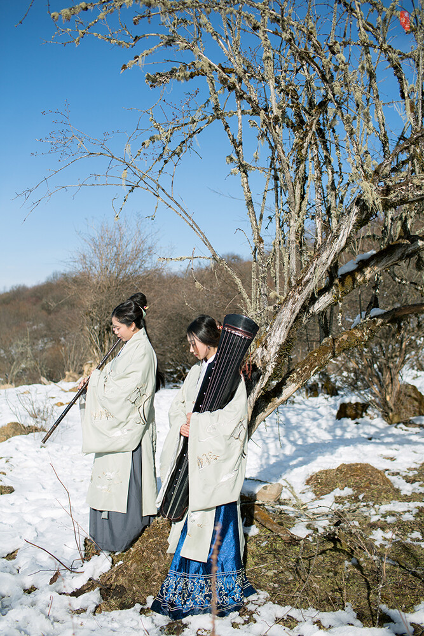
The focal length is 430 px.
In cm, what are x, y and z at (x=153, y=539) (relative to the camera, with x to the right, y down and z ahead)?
(-40, 151, 295)

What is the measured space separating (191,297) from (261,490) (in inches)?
333

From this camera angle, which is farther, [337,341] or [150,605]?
[337,341]

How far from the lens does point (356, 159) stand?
2617mm

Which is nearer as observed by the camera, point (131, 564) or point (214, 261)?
point (131, 564)

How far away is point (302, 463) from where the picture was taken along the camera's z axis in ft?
17.1

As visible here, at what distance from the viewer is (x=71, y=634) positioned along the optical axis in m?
2.14

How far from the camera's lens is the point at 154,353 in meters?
3.28

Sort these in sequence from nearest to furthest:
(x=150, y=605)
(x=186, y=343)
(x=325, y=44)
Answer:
1. (x=150, y=605)
2. (x=325, y=44)
3. (x=186, y=343)

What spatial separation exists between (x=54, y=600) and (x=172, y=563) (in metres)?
0.71

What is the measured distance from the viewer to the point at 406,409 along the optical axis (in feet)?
22.3

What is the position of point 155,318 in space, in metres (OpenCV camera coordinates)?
(-1.63, 0.03, 12.49)

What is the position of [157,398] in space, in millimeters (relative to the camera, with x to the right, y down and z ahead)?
(-1195, 1758, 9461)

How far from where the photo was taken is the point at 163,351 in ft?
41.6

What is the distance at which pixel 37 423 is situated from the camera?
22.0 feet

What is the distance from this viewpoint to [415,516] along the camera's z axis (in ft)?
11.0

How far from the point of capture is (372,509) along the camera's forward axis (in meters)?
3.58

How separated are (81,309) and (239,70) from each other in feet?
34.3

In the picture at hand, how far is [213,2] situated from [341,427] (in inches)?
240

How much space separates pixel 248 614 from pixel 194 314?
33.2ft

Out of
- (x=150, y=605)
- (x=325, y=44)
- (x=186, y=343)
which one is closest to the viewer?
(x=150, y=605)

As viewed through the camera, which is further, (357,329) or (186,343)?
(186,343)

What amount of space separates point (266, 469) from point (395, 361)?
301cm
